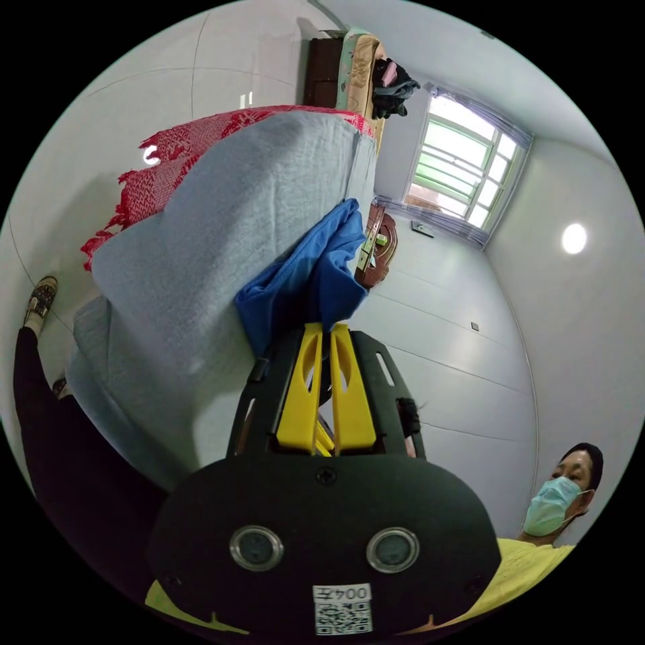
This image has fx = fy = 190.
The camera sees the spot at pixel x=438, y=285 at a depth of 227 centimetres.
The camera sees the spot at pixel x=468, y=200 at a depth of 254 centimetres.
The camera sees the spot at pixel x=252, y=474 at a depth of 4 centimetres.
The camera sees the spot at pixel x=398, y=275 at a depth of 226 centimetres.
The camera sees the spot at pixel x=422, y=190 at a depth of 288 centimetres.
The camera sees the spot at pixel x=371, y=402 at a depth of 7 centimetres.
